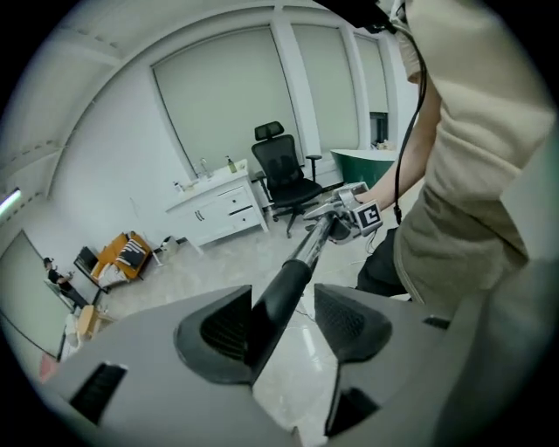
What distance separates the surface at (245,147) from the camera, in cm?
Approximately 156.9 cm.

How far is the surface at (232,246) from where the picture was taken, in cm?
About 159.6 cm.

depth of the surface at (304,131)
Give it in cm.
148.4 cm from the camera.

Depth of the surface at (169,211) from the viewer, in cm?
It's roughly 117.1 cm from the lens.

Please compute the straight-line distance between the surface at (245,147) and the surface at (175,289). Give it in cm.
That's roughly 201.2 cm.

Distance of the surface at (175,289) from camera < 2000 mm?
yes

